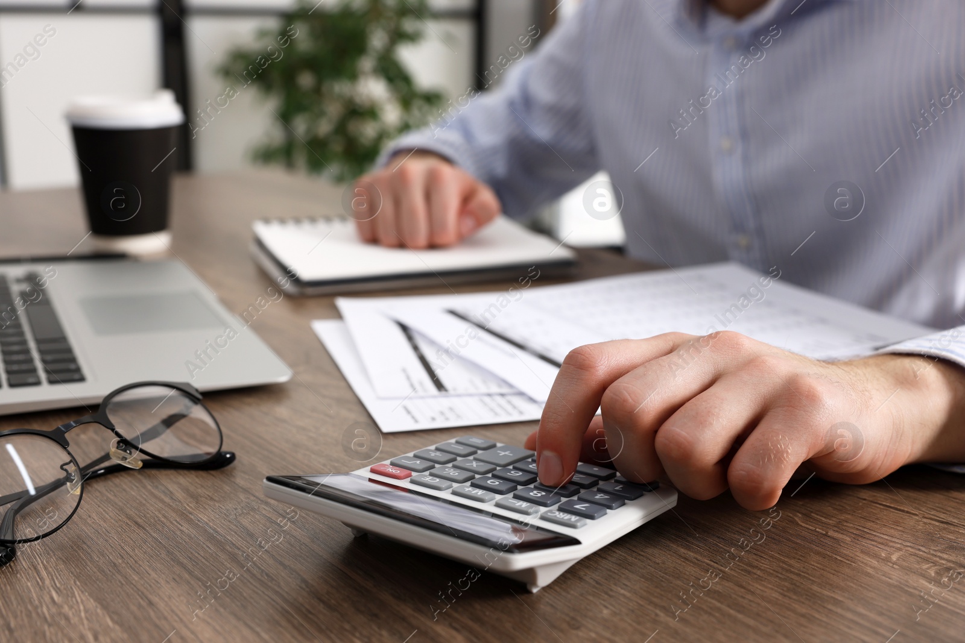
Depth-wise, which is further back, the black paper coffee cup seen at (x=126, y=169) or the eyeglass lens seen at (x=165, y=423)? The black paper coffee cup.
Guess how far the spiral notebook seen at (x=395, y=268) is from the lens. Roughly 79.1 cm from the viewpoint.
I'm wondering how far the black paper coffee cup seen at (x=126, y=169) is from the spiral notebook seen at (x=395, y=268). 21.1 cm
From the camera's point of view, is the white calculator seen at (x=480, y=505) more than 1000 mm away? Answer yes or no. No
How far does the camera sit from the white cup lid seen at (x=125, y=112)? I'd estimate 84.7 cm.
